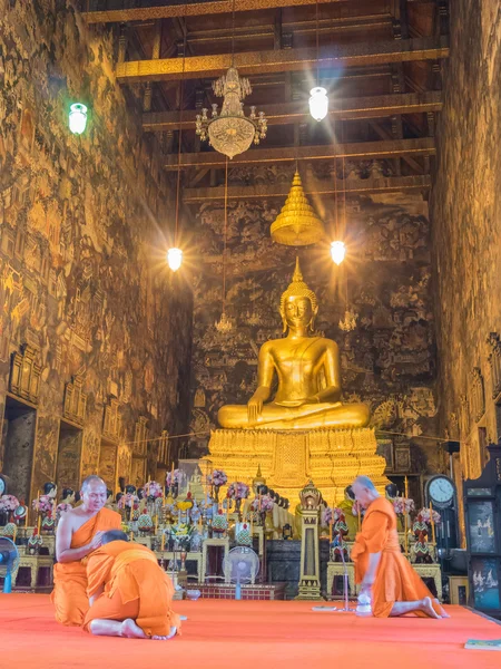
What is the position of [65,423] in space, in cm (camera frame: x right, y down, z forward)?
(-205, 98, 843)

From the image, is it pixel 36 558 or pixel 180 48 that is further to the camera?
pixel 180 48

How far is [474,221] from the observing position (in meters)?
8.23

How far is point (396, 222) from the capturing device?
14016mm

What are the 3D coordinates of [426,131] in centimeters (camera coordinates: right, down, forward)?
(308, -354, 1329)

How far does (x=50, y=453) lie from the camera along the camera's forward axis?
7906 millimetres

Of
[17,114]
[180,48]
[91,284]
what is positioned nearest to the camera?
[17,114]

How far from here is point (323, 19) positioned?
38.2 ft

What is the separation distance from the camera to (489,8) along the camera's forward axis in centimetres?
696

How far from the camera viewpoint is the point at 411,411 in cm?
1316

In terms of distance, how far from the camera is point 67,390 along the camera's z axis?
8406mm

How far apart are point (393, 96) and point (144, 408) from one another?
584cm

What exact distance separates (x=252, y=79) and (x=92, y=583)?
444 inches

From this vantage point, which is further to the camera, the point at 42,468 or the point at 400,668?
the point at 42,468

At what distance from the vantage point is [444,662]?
7.50 ft

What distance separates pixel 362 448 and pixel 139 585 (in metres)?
6.92

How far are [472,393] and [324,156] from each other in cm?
522

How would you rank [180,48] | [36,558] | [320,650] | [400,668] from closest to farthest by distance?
[400,668]
[320,650]
[36,558]
[180,48]

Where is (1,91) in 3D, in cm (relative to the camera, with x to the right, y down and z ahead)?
(-224, -218, 685)

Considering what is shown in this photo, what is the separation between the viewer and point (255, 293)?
14.1 meters

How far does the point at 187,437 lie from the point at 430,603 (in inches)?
393

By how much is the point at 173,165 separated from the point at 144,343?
3.32 metres

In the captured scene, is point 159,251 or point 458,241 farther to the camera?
point 159,251
